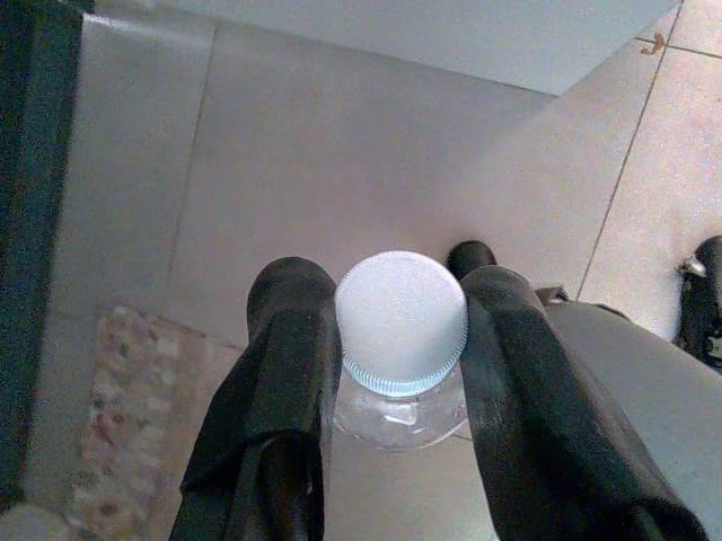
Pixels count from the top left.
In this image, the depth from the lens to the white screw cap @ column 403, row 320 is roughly 9 centimetres.
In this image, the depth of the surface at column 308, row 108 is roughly 62 centimetres.
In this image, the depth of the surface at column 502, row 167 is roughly 60 centimetres.
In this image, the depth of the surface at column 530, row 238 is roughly 61 centimetres.
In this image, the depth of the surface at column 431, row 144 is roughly 60 centimetres.
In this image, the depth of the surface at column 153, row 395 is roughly 71 centimetres.
